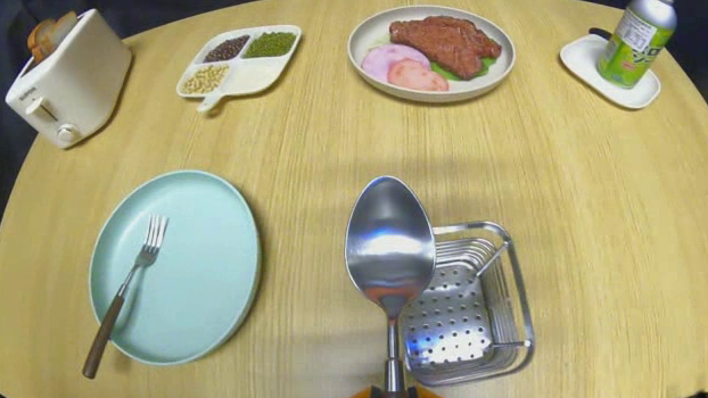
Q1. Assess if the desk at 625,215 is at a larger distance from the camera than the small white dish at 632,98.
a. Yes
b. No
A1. b

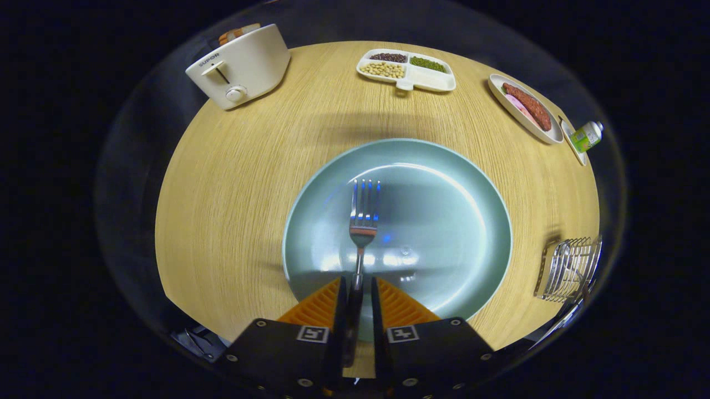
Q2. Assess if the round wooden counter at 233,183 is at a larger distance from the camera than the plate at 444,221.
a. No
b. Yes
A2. b

